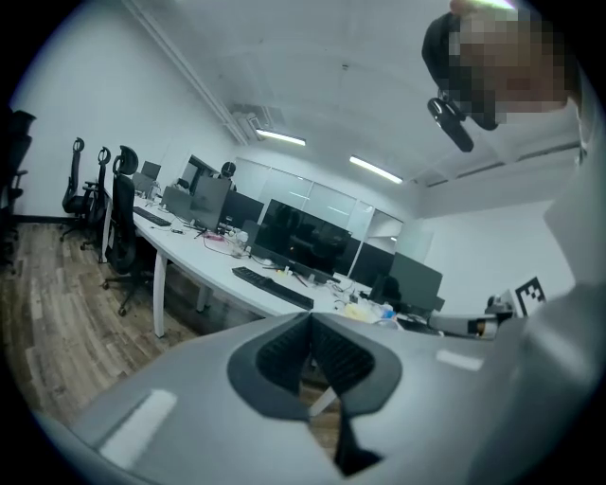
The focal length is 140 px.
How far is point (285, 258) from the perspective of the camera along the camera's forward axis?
99.2cm

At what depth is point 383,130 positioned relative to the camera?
2183mm

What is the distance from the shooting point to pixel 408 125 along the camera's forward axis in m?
1.776

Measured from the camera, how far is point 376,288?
3.568 ft

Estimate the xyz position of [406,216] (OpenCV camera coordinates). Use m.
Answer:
(2.637, -0.682, 3.284)

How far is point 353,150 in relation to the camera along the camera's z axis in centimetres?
316.8

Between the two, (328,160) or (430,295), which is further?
(328,160)

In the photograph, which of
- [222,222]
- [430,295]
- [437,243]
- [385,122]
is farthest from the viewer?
[437,243]

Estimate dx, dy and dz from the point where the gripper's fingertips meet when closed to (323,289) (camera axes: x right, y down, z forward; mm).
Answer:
(115, 291, 897)

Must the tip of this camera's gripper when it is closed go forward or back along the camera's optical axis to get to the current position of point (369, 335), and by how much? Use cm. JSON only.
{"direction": "back", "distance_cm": 4.9}

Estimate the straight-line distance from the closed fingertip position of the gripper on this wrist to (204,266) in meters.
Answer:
0.701

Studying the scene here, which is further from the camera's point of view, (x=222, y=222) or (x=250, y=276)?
(x=222, y=222)

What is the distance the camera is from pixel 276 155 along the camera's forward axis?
348.3cm

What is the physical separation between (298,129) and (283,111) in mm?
628

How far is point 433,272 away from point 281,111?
4.112 meters

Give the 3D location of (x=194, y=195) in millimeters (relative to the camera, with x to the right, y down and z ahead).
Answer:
(-1034, -432, 1087)

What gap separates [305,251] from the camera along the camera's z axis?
3.219 ft

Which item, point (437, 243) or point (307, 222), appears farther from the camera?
point (437, 243)

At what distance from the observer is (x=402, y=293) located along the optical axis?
0.946 meters

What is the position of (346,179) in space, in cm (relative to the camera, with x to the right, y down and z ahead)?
(100.3, -159.6, 338.1)

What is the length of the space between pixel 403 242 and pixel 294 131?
4048mm

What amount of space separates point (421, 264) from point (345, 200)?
2.723 m

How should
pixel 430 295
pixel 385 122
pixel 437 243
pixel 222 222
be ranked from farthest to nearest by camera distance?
pixel 437 243
pixel 385 122
pixel 222 222
pixel 430 295

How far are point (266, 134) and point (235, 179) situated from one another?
1.534m

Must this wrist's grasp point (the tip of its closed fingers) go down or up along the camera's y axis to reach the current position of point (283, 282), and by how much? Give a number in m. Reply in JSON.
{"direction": "down", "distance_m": 0.195}

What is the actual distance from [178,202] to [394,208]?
166.33 inches

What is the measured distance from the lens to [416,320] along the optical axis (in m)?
0.914
